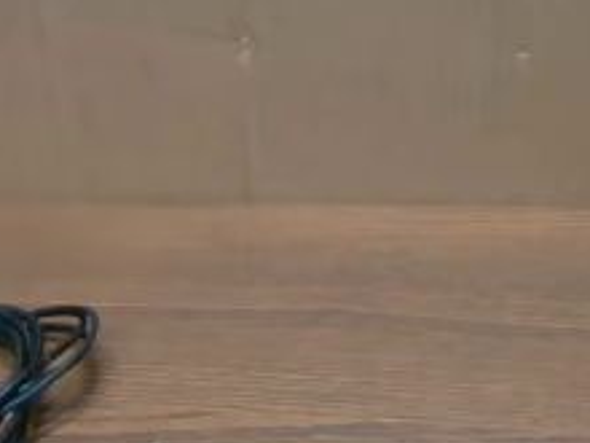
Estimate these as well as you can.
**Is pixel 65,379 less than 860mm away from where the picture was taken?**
yep

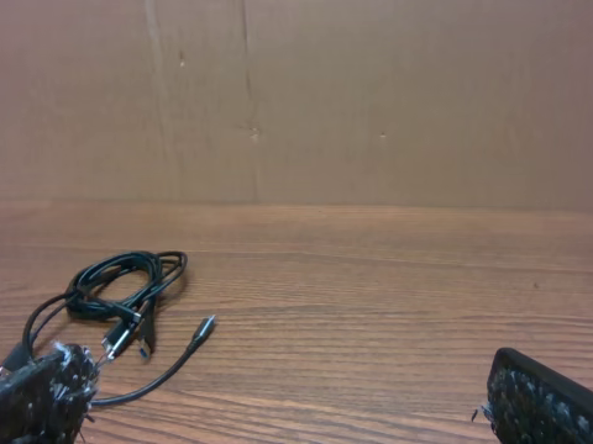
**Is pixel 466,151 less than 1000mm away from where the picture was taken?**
yep

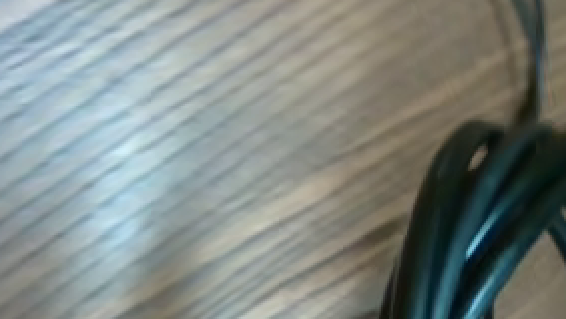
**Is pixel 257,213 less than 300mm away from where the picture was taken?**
yep

